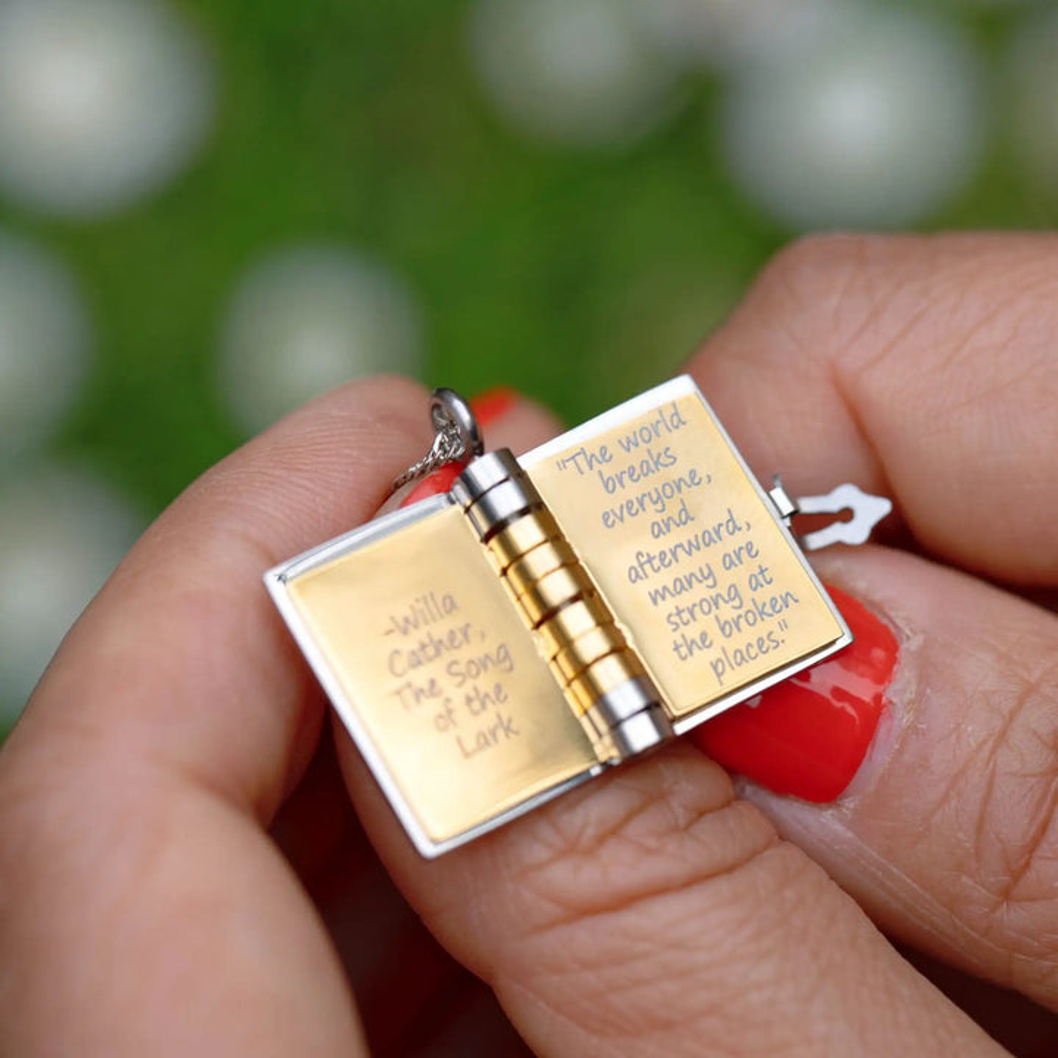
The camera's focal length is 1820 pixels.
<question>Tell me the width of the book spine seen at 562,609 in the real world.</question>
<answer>4 mm</answer>
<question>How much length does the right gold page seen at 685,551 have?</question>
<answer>19 mm</answer>
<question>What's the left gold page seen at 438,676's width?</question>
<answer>11 mm</answer>
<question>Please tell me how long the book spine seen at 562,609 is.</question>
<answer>19 mm</answer>
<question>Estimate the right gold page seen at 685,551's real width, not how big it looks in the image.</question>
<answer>11 mm</answer>
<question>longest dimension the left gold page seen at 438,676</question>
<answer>18 mm</answer>
